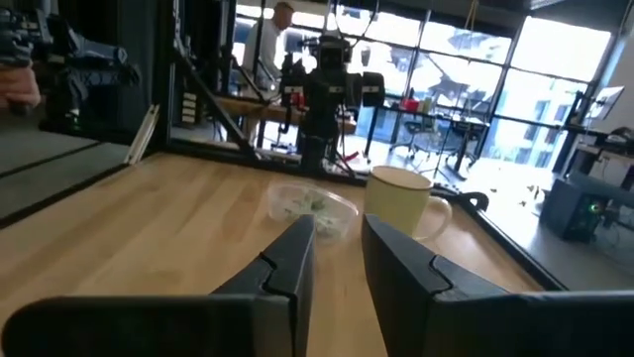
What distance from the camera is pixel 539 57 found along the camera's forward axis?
405.2 centimetres

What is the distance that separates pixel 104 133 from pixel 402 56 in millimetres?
4058

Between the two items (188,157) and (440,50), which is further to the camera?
(440,50)

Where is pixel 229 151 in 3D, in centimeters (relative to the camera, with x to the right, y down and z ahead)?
(-20.9, -6.3, 78.9)

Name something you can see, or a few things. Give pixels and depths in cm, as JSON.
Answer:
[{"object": "cup", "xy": [402, 202], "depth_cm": 44.2}]

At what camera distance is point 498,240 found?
23.44 inches

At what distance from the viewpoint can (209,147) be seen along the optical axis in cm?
79.2

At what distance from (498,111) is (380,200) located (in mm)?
4550

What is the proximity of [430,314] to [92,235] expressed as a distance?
1.499 ft

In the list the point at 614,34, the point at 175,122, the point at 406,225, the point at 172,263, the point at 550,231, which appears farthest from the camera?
the point at 614,34

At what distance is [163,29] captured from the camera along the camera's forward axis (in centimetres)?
67.9

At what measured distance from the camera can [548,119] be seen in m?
4.22

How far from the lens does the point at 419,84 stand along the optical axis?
423.5 centimetres

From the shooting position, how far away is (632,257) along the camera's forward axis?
2.73 metres

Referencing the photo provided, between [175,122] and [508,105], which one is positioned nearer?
[175,122]

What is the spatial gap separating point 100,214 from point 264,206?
24.7 cm

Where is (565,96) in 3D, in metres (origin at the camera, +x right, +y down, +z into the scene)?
(3.239, -1.040, 4.134)

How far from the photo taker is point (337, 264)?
0.44 metres
